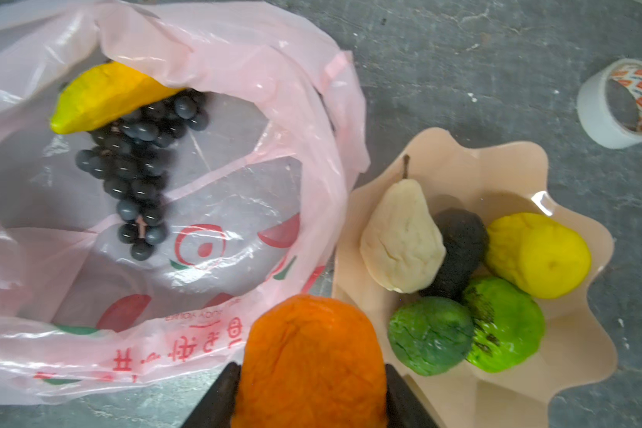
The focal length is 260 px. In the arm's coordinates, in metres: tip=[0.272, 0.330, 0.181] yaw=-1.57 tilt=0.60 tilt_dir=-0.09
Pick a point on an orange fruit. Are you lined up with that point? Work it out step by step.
Orange fruit: pixel (310, 335)
Where the gripper would land if lowered vertically: (309, 374)
Gap right in the image ≈ -0.001 m
Gap up in the image ≈ 0.016 m
Image right, in the arm's axes = (cos(yaw), sin(yaw)) = (cos(-1.57), sin(-1.57)) = (0.001, -1.000)
Image up, in the arm's axes = (-sin(yaw), cos(yaw)) = (1.000, 0.001)
Move = gap right × image right + gap up × image up = -0.001 × (0.001, -1.000) + 0.016 × (1.000, 0.001) = (0.016, 0.001) m
Goal = tip + move = (0.272, 0.330) + (0.016, 0.001) = (0.288, 0.331) m
Distance to move = √(0.016² + 0.001²) = 0.016 m
Lined up (within 0.02 m)? 0.016 < 0.02, so yes
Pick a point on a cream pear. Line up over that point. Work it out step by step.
Cream pear: pixel (403, 244)
Where the gripper would land if lowered vertically: (309, 374)
Gap right in the image ≈ 0.078 m
Gap up in the image ≈ 0.051 m
Image right, in the arm's axes = (cos(yaw), sin(yaw)) = (cos(-1.57), sin(-1.57)) = (0.001, -1.000)
Image up, in the arm's axes = (-sin(yaw), cos(yaw)) = (1.000, 0.001)
Move = gap right × image right + gap up × image up = 0.078 × (0.001, -1.000) + 0.051 × (1.000, 0.001) = (0.051, -0.078) m
Goal = tip + move = (0.272, 0.330) + (0.051, -0.078) = (0.323, 0.252) m
Distance to move = √(0.051² + (-0.078)²) = 0.093 m
Lined up already (within 0.02 m)? 0.093 ≥ 0.02, so no
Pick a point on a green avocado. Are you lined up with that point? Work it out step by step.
Green avocado: pixel (430, 335)
Where the gripper would land if lowered vertically: (309, 374)
Gap right in the image ≈ 0.096 m
Gap up in the image ≈ -0.013 m (measured parallel to the ground, though from here the point appears above the landing spot)
Image right, in the arm's axes = (cos(yaw), sin(yaw)) = (cos(-1.57), sin(-1.57)) = (0.001, -1.000)
Image up, in the arm's axes = (-sin(yaw), cos(yaw)) = (1.000, 0.001)
Move = gap right × image right + gap up × image up = 0.096 × (0.001, -1.000) + (-0.013) × (1.000, 0.001) = (-0.013, -0.096) m
Goal = tip + move = (0.272, 0.330) + (-0.013, -0.096) = (0.259, 0.234) m
Distance to move = √((-0.013)² + (-0.096)²) = 0.097 m
Lined up (within 0.02 m)? 0.097 ≥ 0.02, so no
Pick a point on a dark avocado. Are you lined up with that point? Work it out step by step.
Dark avocado: pixel (463, 244)
Where the gripper would land if lowered vertically: (309, 374)
Gap right in the image ≈ 0.141 m
Gap up in the image ≈ 0.053 m
Image right, in the arm's axes = (cos(yaw), sin(yaw)) = (cos(-1.57), sin(-1.57)) = (0.001, -1.000)
Image up, in the arm's axes = (-sin(yaw), cos(yaw)) = (1.000, 0.001)
Move = gap right × image right + gap up × image up = 0.141 × (0.001, -1.000) + 0.053 × (1.000, 0.001) = (0.053, -0.141) m
Goal = tip + move = (0.272, 0.330) + (0.053, -0.141) = (0.325, 0.189) m
Distance to move = √(0.053² + (-0.141)²) = 0.151 m
Lined up (within 0.02 m)? 0.151 ≥ 0.02, so no
